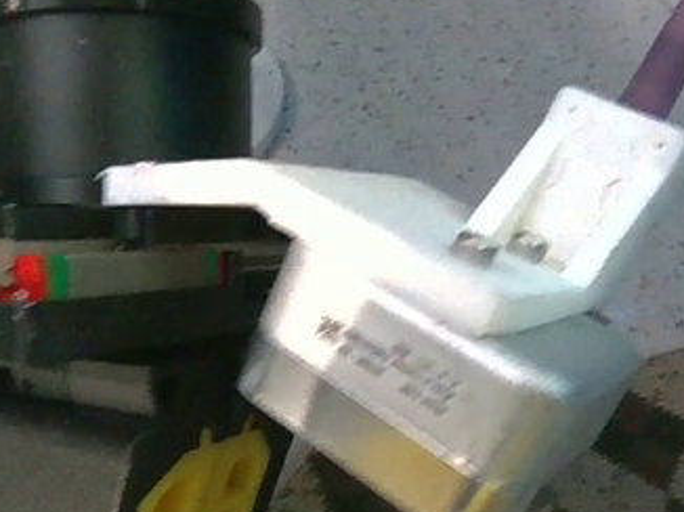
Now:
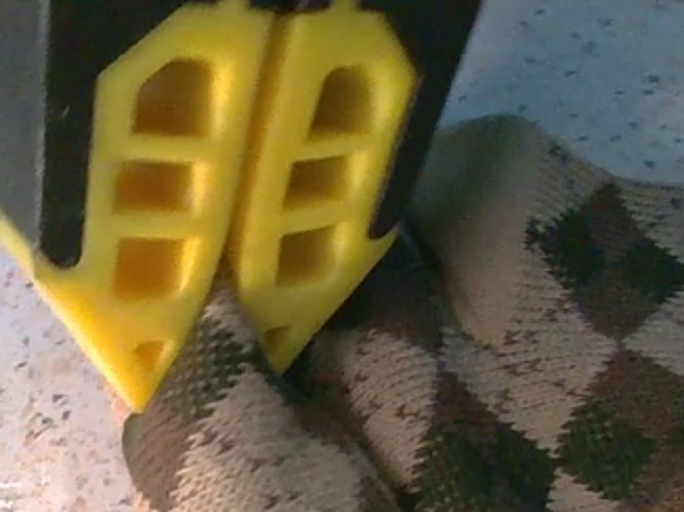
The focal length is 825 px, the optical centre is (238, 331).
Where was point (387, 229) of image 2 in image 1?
moved
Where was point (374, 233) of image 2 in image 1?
moved
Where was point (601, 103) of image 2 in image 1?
hidden
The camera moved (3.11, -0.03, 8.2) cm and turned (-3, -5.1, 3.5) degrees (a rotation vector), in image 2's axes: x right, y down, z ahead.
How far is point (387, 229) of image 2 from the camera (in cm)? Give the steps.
In image 1: it moved, so can't triangulate
Estimated depth ≈ 12.1 cm
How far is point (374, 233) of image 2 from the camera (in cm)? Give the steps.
In image 1: it moved, so can't triangulate
Estimated depth ≈ 12.0 cm
